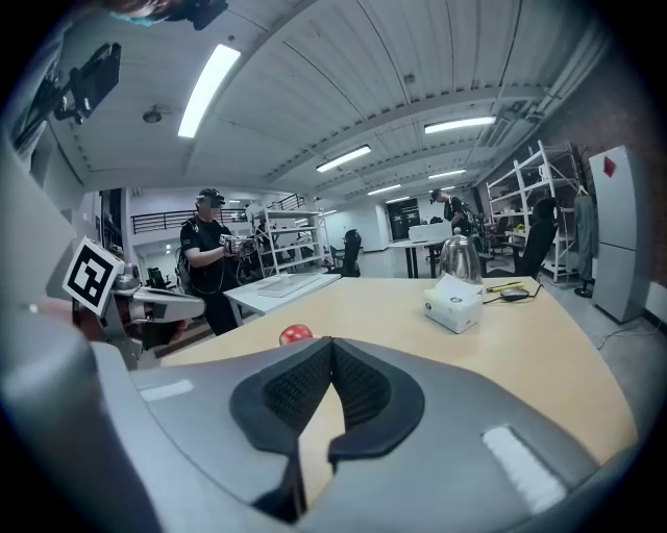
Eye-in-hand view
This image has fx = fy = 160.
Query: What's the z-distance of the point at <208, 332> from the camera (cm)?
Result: 170.8 cm.
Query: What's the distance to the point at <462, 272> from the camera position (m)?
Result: 0.393 m.
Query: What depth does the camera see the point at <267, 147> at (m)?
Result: 2.274 m.
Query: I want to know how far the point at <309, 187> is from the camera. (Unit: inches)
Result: 178.4 in.
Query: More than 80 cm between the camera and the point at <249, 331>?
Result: No.
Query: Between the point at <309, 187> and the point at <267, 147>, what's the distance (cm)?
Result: 230.2 cm.
